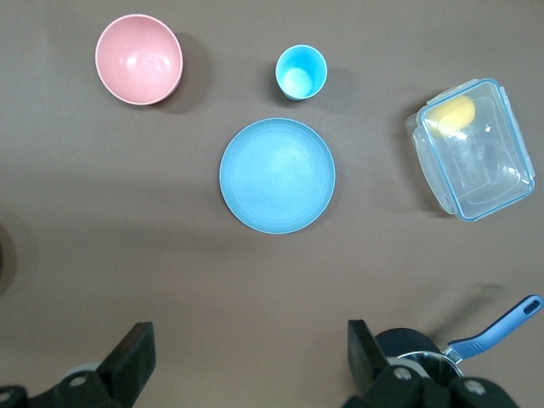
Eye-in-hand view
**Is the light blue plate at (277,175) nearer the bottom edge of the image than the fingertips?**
No.

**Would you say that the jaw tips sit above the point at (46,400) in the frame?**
Yes.

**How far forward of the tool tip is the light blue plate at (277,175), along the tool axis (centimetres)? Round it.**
43

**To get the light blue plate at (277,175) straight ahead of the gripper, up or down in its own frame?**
up

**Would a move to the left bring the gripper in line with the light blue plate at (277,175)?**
No.

